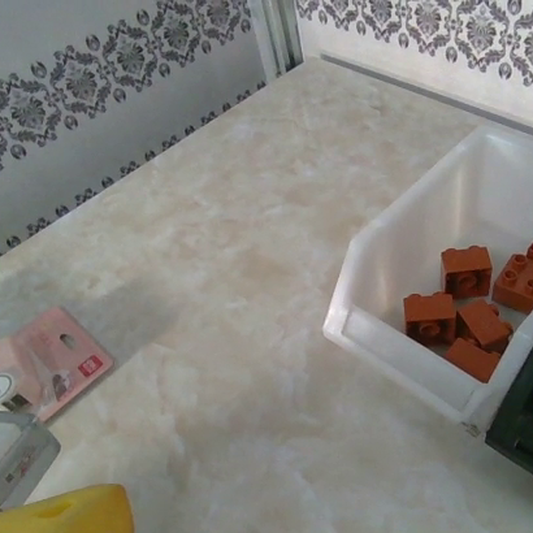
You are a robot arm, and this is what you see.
Input: To narrow the gripper's gap from the orange-brown lego at <466, 267>, is a move to the left or to the right needed?
Output: right
Input: fingertips short of the orange-brown lego at <466, 267> after moving the gripper 200 mm forward?
Output: yes
